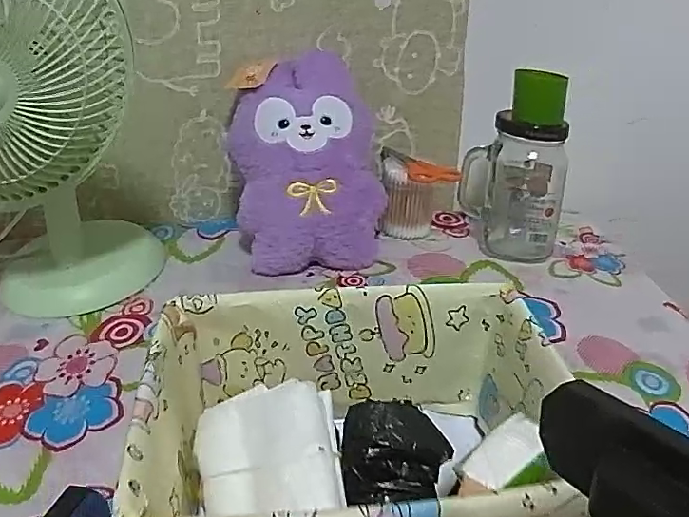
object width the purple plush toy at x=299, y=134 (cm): 12
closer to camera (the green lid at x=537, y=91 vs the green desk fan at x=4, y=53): green desk fan
